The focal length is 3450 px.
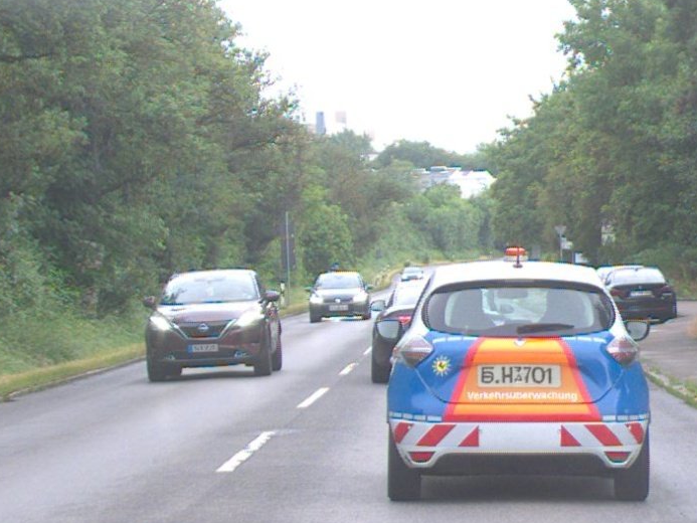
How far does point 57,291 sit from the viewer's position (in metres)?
75.3

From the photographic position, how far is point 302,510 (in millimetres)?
20954

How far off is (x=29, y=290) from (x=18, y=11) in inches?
583

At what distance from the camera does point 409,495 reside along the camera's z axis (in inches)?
906

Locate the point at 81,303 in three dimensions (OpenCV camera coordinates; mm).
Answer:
(-5994, 939, 78132)

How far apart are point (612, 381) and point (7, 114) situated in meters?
44.1

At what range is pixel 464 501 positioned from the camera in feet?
71.6

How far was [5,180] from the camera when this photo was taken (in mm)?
66175

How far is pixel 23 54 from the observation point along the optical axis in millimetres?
55073

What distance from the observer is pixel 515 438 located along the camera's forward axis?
69.1 ft

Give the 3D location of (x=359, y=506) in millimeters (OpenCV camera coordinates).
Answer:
(68, 1520, 21574)

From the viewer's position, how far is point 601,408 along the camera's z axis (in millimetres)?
21091

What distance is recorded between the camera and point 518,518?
68.2 feet

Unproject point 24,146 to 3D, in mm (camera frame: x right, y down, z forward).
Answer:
(-6314, -2231, 67640)
